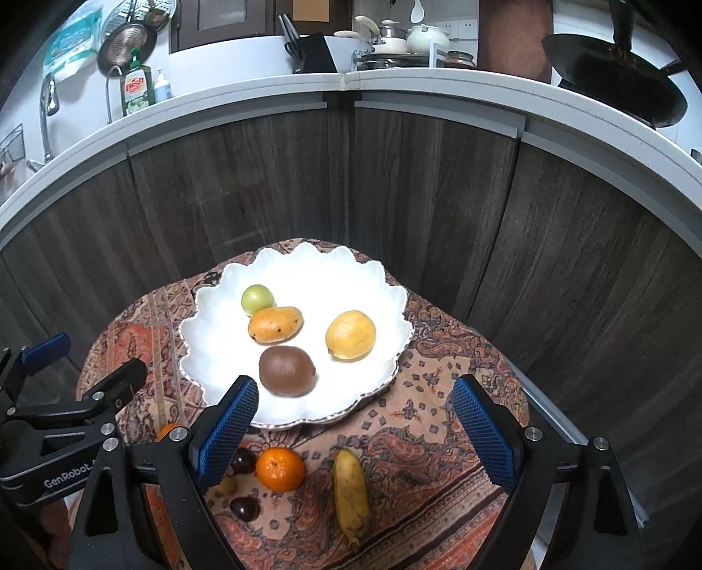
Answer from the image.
1. What's the range from the camera to the spot at <167, 334>?
[a] 8 in
[b] 14 in
b
2. How far is the spot at <273, 378> from the spot at <393, 254>?
[a] 3 in
[b] 2 in
[c] 14 in
[d] 7 in
c
3. Depth check: which is nearer the camera, the spot at <393, 254> or the spot at <433, 487>?
[a] the spot at <433, 487>
[b] the spot at <393, 254>
a
4. How far is the spot at <288, 361> from me, looking through this camera?
[a] 7 in
[b] 11 in
b
5. So how far is the spot at <433, 487> from the spot at <549, 228>?
[a] 21 in
[b] 12 in
b
6. Is the spot at <549, 228> set back farther from the camera than the spot at <386, 530>?
[a] Yes
[b] No
a
